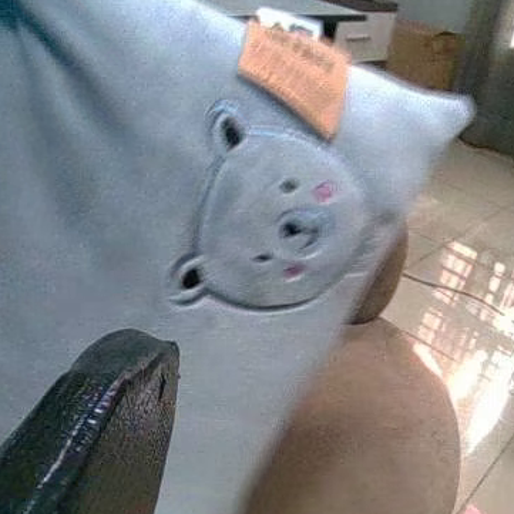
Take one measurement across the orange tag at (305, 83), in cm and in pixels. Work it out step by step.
Real size ≈ 4.8 cm
Edges: (240, 65), (344, 94)
Apparent size = √((344 − 240)² + (94 − 65)²) = 108 px
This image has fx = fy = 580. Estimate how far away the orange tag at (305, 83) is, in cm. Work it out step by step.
Depth = focal length × real size ÷ apparent size = 580 × 4.8 ÷ 108 = 25.8 cm
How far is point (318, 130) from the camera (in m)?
0.25
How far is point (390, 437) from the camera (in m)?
0.65
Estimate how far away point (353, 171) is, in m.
0.26
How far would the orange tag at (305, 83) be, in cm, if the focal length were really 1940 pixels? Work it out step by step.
Depth = focal length × real size ÷ apparent size = 1940 × 4.8 ÷ 108 = 86.2 cm
